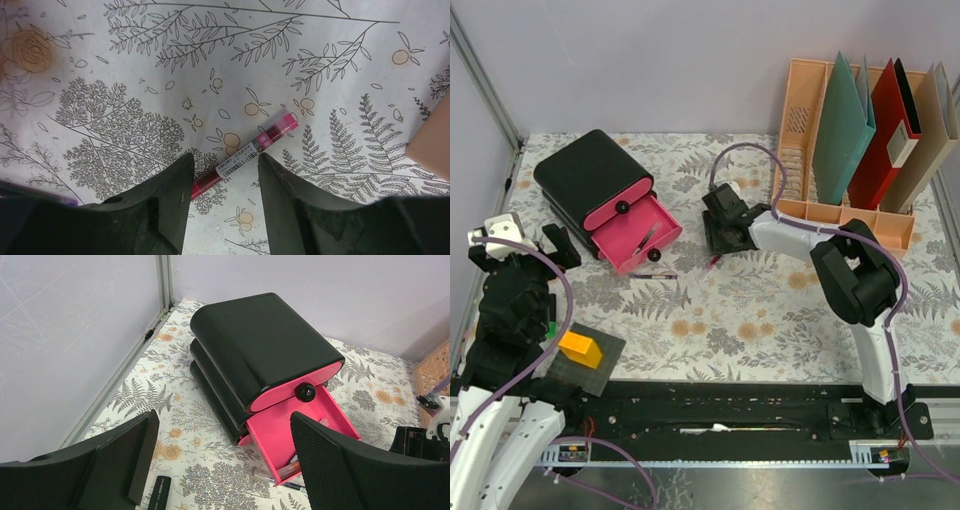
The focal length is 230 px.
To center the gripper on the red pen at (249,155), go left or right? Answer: right
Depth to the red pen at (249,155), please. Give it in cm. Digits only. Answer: 14.9
